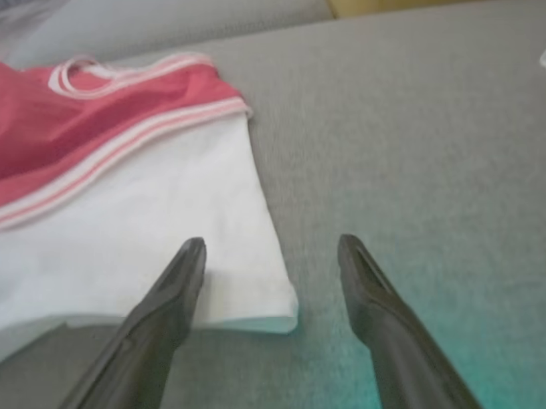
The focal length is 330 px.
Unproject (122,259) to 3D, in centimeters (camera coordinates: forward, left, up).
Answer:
(12.3, 5.7, -2.1)

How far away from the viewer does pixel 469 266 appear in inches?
4.27

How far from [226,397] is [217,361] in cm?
1.0

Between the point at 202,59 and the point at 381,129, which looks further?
the point at 202,59

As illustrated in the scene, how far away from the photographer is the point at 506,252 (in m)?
0.110

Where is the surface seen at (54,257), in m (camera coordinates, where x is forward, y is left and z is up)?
(0.125, 0.085, -0.021)

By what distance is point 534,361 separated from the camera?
8.8 cm

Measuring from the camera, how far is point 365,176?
141 millimetres

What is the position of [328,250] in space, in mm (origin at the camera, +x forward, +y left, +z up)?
(118, -20, -17)

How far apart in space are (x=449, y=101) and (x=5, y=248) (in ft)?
0.707

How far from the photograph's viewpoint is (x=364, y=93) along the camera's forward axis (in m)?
0.187

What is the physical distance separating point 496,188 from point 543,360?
0.065 m

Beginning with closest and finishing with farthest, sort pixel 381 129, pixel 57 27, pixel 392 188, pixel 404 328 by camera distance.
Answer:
1. pixel 404 328
2. pixel 392 188
3. pixel 381 129
4. pixel 57 27

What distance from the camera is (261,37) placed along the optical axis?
28.2 centimetres

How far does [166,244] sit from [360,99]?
0.419 feet

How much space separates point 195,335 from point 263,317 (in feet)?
0.078

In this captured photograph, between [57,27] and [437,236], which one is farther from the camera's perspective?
[57,27]

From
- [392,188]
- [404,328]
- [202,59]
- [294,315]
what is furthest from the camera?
[202,59]

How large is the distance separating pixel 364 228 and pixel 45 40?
0.627 metres

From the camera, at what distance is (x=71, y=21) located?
0.553m

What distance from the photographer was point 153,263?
0.395ft

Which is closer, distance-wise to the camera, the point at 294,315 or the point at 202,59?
the point at 294,315

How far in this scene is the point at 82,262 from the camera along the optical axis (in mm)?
123
